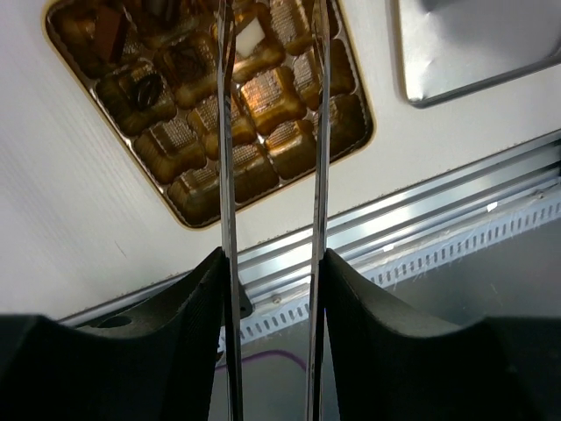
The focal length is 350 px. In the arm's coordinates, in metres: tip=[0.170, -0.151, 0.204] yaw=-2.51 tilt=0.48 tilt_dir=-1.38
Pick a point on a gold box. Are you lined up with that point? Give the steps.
Gold box: at (188, 215)
Spot straight below the gripper: (233, 153)
Error right in the picture: about -0.041 m
Error up in the picture: about -0.046 m
Picture right, in the arm's axes = (cos(yaw), sin(yaw)) = (cos(-2.51), sin(-2.51)) = (-0.807, -0.590)
Picture up, in the arm's axes = (-sin(yaw), cos(yaw)) = (0.590, -0.807)
Move = error right * picture right + error up * picture up = -0.041 * (-0.807, -0.590) + (-0.046) * (0.590, -0.807) = (0.006, 0.061) m
New position = tip + move = (0.170, -0.151) + (0.006, 0.061) = (0.176, -0.090) m
Length of the move = sqrt(0.006^2 + 0.061^2) = 0.061 m
Lined up (within 0.02 m)? 0.061 >= 0.02, so no
